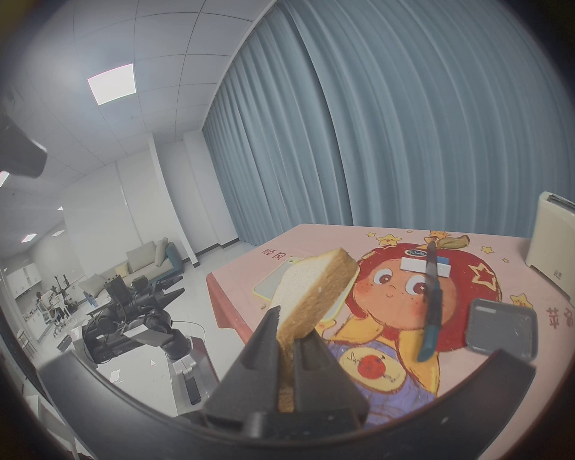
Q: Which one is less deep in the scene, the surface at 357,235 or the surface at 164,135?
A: surface at 357,235
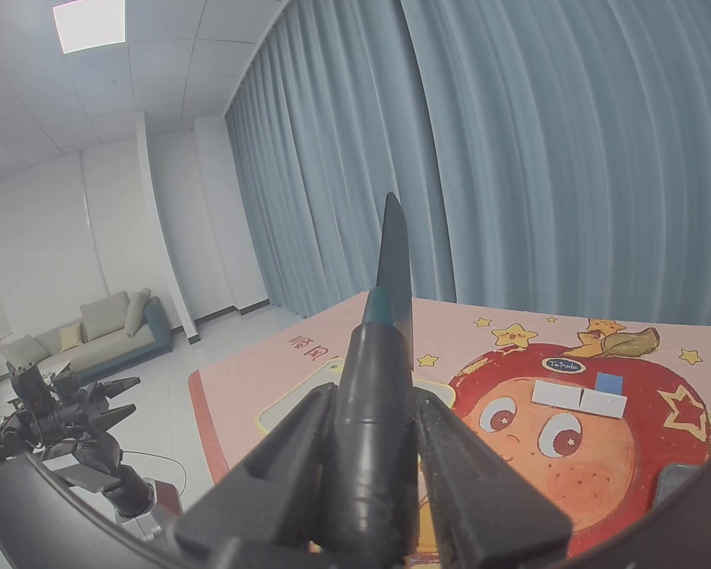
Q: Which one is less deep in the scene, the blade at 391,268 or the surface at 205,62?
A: blade at 391,268
